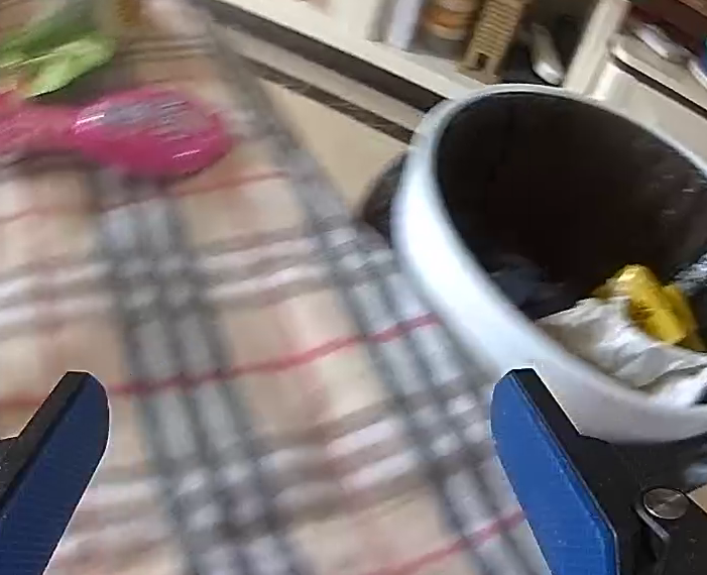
what depth is the spot at <183, 554> at 15.6 centimetres
Which is the closer of the two, the spot at <209, 292> or the spot at <403, 528>? the spot at <403, 528>
I need to know if the spot at <94, 457> is closer than 7 centimetres to the camera. no
depth of the spot at <643, 300> 29.3 centimetres
What's the distance to the spot at <477, 459> from the camera position? 19.4 centimetres
Depth reading at the spot at <90, 301>? 19.3 centimetres
